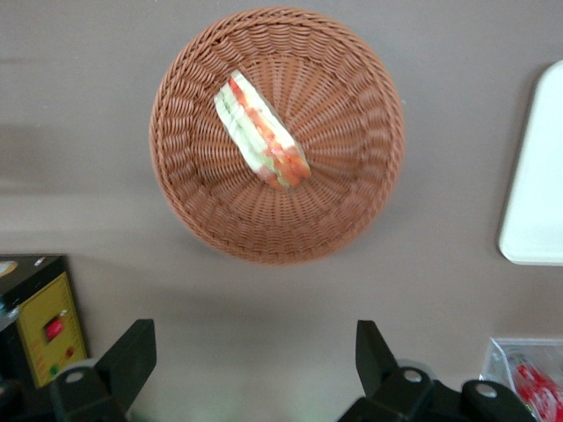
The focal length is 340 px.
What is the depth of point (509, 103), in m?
0.42
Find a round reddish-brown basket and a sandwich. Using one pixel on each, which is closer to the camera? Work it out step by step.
Round reddish-brown basket: pixel (177, 176), depth ≈ 41.9 cm
Sandwich: pixel (261, 132), depth ≈ 33.3 cm
Depths: 33.3 < 41.9
Answer: sandwich
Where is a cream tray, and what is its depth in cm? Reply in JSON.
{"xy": [537, 194], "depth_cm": 45.7}
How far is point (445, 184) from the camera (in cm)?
45.8
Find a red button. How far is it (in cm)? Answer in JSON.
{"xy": [56, 328], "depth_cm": 46.9}
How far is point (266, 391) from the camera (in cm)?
57.3
